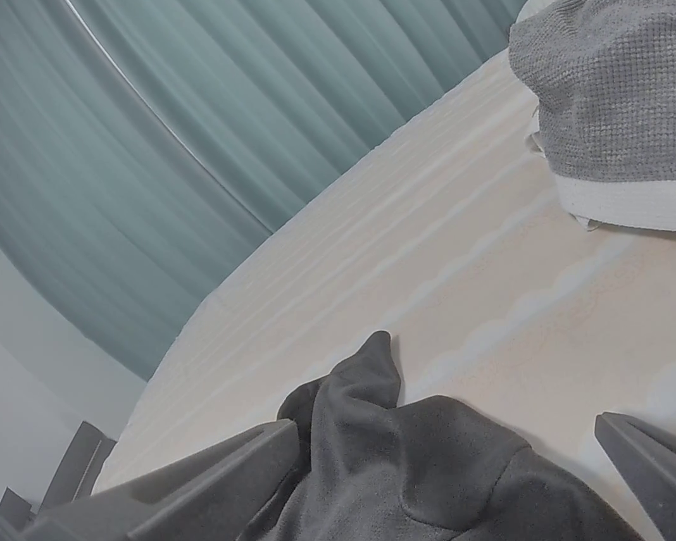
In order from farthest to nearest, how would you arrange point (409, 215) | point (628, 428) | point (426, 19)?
point (426, 19) → point (409, 215) → point (628, 428)

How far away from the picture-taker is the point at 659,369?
2.93 inches

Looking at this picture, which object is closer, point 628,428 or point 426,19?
point 628,428

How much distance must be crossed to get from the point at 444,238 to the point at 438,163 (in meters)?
0.193

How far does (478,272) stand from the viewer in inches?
7.54

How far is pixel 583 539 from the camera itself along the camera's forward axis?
0.054 meters

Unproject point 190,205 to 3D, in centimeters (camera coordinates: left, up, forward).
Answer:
(71.9, 29.8, 157.1)

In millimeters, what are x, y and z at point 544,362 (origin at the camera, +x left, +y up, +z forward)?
(-84, -40, 117)

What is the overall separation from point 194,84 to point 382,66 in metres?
0.795

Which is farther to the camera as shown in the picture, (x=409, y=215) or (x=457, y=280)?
(x=409, y=215)

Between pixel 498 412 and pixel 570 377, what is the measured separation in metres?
0.034

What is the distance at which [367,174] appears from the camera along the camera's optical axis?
731mm

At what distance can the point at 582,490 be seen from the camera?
64 mm

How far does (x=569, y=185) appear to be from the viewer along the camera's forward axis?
0.146 metres

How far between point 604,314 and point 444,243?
0.499 ft

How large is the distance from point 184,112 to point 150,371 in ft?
5.758

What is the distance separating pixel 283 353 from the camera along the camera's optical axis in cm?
34.1

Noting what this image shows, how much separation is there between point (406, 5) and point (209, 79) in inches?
33.28

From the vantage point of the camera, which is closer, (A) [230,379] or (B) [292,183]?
(A) [230,379]

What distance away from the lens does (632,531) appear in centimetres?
4.9

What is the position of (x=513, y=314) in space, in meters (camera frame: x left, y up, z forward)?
(-0.087, -0.023, 0.148)

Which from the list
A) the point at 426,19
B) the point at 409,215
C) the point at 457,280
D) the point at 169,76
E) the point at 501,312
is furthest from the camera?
the point at 169,76

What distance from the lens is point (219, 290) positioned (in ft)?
4.098
